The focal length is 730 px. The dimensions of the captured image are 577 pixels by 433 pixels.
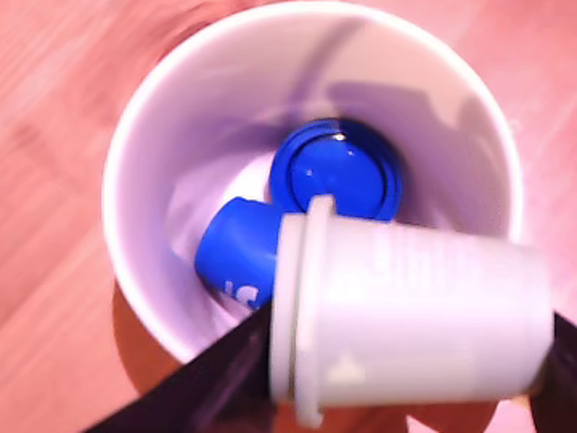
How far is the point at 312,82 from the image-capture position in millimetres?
189

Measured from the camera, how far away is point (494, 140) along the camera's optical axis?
15.3 centimetres

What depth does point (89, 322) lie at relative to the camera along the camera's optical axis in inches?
8.41

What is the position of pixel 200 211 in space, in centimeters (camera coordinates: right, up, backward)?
(-2.5, 0.2, -20.9)

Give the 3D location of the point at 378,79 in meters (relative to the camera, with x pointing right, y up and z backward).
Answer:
(0.022, 0.034, -0.179)

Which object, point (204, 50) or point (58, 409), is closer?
point (204, 50)

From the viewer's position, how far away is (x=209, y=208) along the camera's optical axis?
21.3 centimetres

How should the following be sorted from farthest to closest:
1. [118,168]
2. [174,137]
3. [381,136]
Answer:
[381,136] > [174,137] > [118,168]

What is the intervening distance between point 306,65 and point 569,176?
9.7 cm

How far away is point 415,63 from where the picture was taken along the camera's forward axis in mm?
164

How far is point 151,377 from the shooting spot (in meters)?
0.211

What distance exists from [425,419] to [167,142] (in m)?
0.107

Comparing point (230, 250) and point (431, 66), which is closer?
point (431, 66)

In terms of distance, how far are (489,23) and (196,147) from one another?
0.109 meters

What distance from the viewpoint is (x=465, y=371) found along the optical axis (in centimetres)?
10.3

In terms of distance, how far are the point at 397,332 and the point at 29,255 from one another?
0.145m

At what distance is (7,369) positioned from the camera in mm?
211

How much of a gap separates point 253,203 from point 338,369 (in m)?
0.105

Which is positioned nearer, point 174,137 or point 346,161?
point 174,137

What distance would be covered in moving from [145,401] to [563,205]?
0.161 metres

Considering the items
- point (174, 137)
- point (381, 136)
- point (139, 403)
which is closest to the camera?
point (139, 403)

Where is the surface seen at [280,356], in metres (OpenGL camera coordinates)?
(-0.001, -0.019, -0.104)

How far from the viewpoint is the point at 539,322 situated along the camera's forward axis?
0.105 metres
